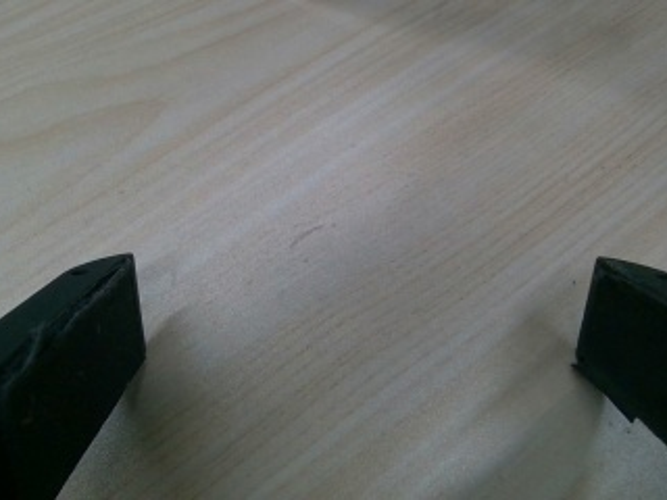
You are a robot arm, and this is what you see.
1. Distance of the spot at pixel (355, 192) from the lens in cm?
11.8 cm
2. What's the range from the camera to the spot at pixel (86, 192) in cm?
11.6 cm
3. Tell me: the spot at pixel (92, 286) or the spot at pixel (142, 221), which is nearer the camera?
the spot at pixel (92, 286)
